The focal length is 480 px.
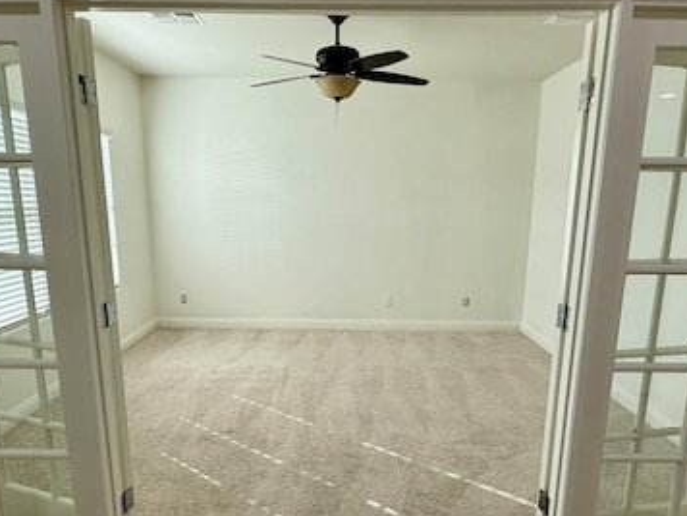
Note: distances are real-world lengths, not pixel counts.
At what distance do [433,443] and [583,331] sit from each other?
1.67 m

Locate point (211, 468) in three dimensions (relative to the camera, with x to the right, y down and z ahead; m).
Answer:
(-0.77, 1.24, 2.68)

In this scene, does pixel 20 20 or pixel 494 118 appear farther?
pixel 494 118

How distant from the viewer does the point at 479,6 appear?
5.15 feet

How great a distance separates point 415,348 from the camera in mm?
4996

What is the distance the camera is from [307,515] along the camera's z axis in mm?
2262

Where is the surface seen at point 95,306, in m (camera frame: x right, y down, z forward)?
(-0.86, 0.18, 1.65)

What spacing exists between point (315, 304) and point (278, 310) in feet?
1.46

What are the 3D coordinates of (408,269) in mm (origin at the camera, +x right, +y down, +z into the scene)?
(756, 175, 5625)

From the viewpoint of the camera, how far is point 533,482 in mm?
2561

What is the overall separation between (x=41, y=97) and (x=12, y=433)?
1.23 m

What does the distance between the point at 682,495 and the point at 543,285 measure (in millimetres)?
3564

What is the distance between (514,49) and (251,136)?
9.15ft

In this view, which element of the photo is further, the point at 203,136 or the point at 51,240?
the point at 203,136

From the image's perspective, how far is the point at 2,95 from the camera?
65.3 inches

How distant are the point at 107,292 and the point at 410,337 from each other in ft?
13.4

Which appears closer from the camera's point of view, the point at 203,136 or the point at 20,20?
the point at 20,20

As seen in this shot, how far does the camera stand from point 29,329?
1752 millimetres

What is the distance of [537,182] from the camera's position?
213 inches

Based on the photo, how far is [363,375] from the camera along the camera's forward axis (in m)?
4.20

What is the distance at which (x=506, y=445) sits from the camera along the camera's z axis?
298cm

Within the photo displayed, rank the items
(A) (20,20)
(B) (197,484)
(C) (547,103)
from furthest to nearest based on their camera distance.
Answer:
1. (C) (547,103)
2. (B) (197,484)
3. (A) (20,20)

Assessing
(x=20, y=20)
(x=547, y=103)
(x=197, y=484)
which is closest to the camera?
(x=20, y=20)
